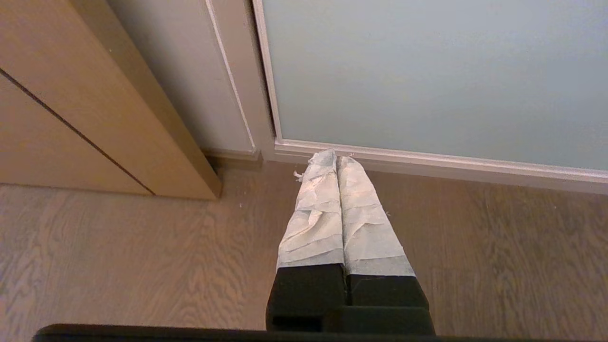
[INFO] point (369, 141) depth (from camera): 0.731 m.
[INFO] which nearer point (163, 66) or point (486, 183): Point (163, 66).
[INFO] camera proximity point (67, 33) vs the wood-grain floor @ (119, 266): Point (67, 33).
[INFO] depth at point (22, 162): 0.641 m.
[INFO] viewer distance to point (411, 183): 0.795 m.
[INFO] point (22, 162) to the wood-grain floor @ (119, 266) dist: 0.297 m.
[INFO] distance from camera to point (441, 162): 0.751 m.
